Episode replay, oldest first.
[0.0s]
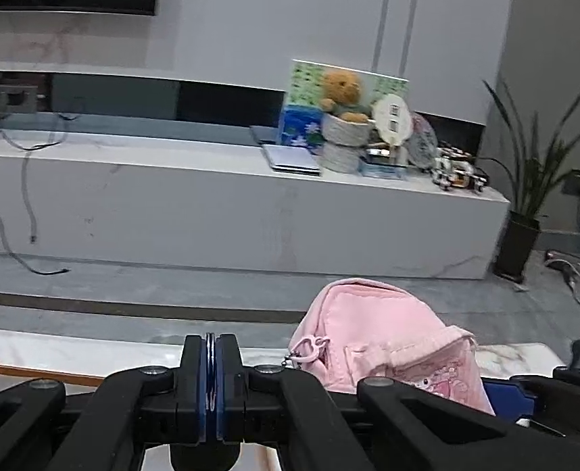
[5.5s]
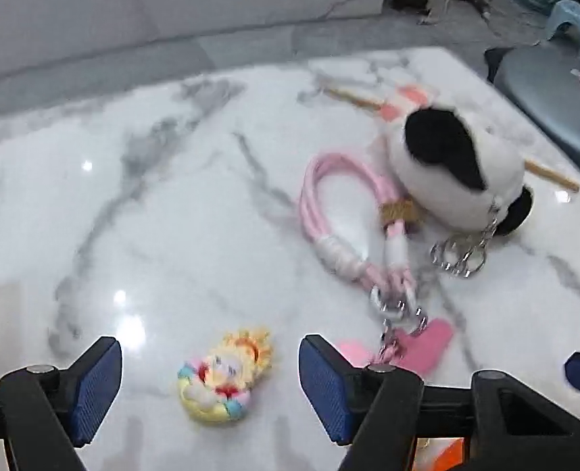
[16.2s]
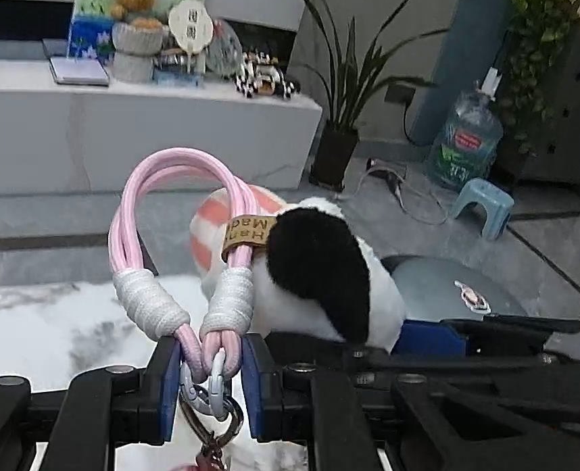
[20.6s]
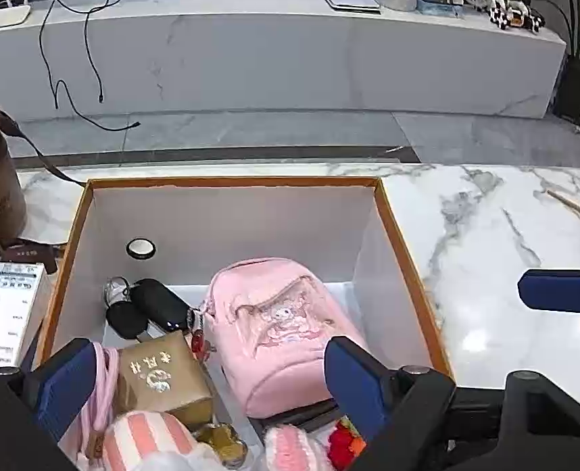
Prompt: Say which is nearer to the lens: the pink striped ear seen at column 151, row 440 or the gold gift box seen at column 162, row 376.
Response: The pink striped ear

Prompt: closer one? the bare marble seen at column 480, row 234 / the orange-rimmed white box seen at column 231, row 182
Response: The orange-rimmed white box

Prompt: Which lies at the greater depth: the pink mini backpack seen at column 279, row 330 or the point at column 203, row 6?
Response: The point at column 203, row 6

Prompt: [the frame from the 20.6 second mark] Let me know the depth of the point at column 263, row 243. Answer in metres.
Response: ~0.39m

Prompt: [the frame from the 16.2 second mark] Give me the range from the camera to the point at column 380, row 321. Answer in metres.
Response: ~0.20m

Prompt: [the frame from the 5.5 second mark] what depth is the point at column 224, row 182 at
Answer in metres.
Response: ~0.32m

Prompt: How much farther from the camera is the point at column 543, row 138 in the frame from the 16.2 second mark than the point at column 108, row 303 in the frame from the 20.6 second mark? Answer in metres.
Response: 1.94m

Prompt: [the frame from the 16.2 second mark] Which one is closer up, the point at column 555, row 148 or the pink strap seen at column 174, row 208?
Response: The pink strap seen at column 174, row 208

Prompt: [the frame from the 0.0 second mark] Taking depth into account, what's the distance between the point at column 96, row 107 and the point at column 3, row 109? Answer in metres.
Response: ~0.29m

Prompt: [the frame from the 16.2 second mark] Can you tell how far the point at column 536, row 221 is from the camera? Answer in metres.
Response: ~2.33m

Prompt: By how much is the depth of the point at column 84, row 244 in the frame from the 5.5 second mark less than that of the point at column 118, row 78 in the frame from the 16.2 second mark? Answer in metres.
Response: 1.02m

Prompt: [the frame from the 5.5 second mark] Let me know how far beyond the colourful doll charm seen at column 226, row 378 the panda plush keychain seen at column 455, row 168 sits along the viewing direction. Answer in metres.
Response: ~0.05m

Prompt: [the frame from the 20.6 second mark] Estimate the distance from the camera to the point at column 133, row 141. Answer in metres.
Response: ~1.29m

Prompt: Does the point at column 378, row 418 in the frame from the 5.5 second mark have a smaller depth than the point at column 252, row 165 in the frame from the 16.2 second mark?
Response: Yes

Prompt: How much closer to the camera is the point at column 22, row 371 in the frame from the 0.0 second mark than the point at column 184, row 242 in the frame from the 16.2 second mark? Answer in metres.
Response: 0.98m

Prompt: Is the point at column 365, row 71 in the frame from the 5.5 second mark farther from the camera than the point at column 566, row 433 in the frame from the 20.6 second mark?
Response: Yes

